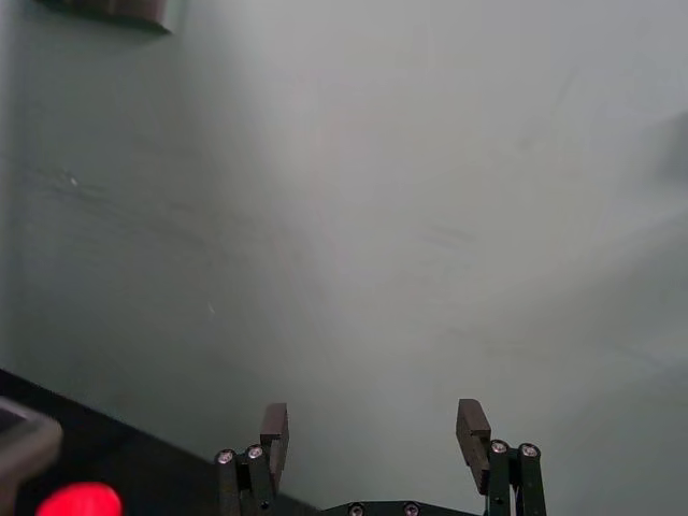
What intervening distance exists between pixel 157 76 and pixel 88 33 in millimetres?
155

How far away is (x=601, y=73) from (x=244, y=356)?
0.702m

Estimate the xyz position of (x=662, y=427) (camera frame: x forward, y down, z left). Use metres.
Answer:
(0.612, 0.246, -0.466)

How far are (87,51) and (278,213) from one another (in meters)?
0.454

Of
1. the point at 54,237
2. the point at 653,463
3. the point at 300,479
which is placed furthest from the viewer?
the point at 54,237

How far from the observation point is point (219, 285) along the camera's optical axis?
74.3 centimetres

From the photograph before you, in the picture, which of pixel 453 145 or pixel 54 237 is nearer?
pixel 453 145

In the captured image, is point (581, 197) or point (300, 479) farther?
point (300, 479)

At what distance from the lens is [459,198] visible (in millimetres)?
636

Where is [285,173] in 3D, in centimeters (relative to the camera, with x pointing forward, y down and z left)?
(69.1, -13.9, 9.4)

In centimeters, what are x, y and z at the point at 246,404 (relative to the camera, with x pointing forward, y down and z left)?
(76.2, 26.3, 17.4)

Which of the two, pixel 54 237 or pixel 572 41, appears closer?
pixel 572 41

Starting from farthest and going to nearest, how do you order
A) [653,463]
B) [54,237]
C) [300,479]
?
1. [54,237]
2. [300,479]
3. [653,463]

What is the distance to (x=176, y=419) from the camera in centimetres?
80.1

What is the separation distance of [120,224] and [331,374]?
471 mm

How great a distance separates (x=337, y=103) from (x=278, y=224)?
0.213 metres

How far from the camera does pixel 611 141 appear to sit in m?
0.581

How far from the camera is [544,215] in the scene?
2.008 ft

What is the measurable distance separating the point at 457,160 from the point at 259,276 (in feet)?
1.218

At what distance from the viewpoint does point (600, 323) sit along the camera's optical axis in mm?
613

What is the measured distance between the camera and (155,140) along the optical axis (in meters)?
0.735

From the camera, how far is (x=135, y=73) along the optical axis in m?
0.725

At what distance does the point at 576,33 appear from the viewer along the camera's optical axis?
1.888ft
